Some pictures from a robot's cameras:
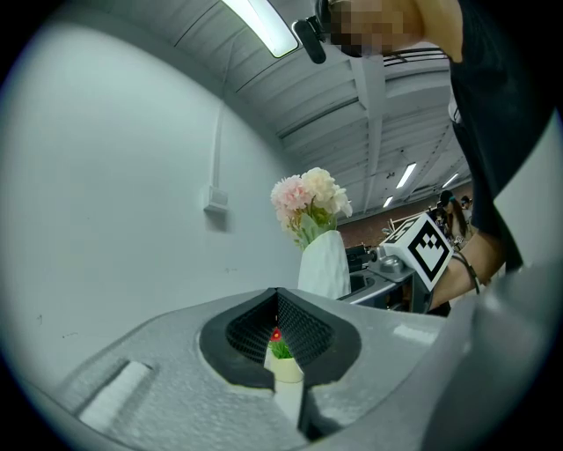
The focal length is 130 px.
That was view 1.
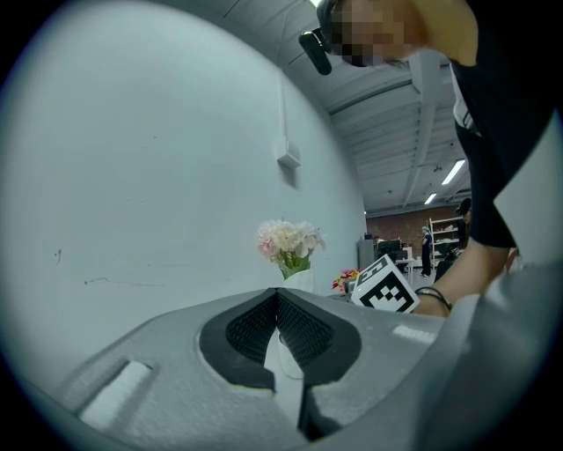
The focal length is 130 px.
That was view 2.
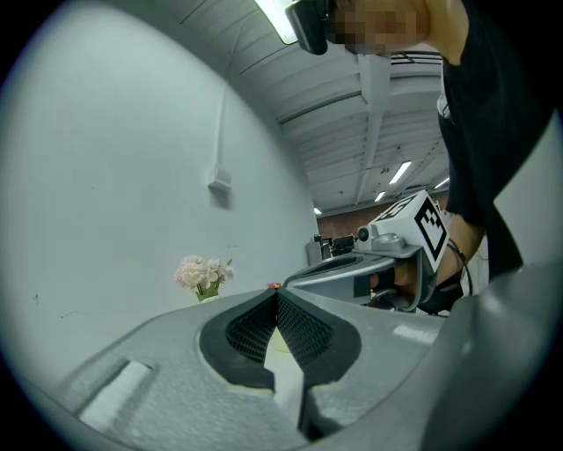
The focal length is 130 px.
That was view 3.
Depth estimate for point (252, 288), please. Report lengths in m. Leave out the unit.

0.53

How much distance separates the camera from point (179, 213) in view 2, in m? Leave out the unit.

0.21

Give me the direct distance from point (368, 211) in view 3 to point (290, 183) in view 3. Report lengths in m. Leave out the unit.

3.53

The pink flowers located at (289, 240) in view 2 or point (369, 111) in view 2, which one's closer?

pink flowers located at (289, 240) in view 2

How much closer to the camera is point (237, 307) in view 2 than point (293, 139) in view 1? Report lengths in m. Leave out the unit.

1.75

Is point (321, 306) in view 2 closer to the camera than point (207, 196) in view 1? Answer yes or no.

Yes

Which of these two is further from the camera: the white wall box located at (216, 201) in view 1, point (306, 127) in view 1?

point (306, 127) in view 1

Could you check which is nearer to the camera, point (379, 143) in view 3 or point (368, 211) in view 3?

point (379, 143) in view 3

